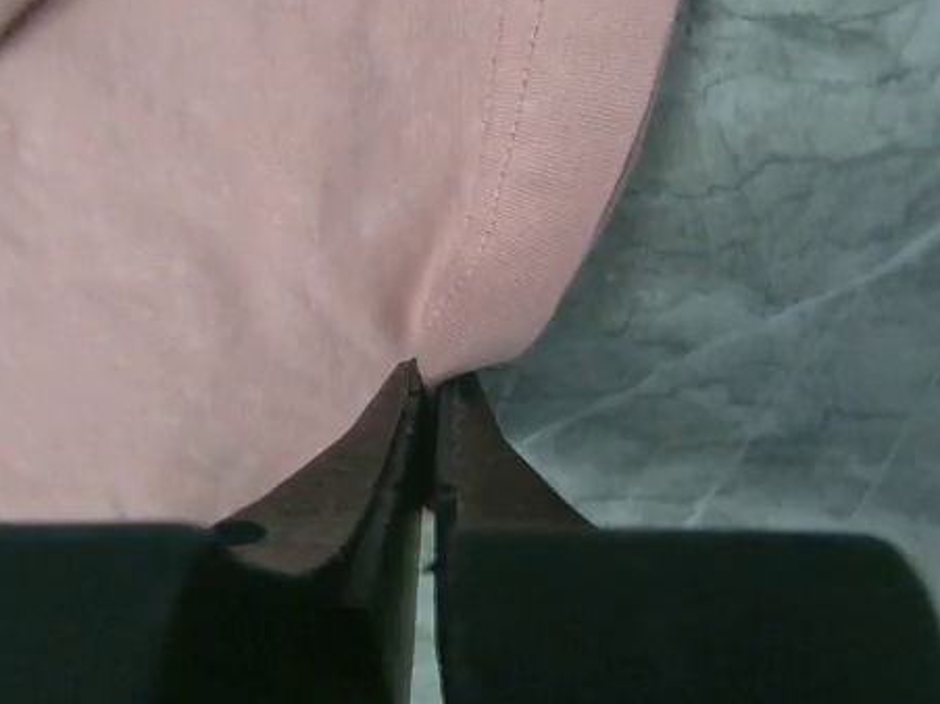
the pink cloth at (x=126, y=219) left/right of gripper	Left.
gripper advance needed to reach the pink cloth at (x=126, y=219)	2.9 centimetres.
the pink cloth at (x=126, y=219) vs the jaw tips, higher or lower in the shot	Higher.
